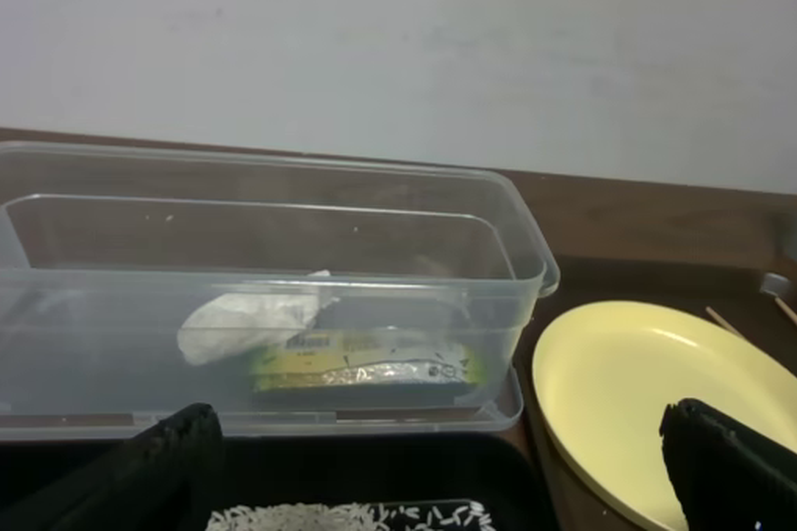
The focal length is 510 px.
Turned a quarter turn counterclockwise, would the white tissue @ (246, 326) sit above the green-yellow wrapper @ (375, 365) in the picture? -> no
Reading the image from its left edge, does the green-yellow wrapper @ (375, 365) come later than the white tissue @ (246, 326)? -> yes
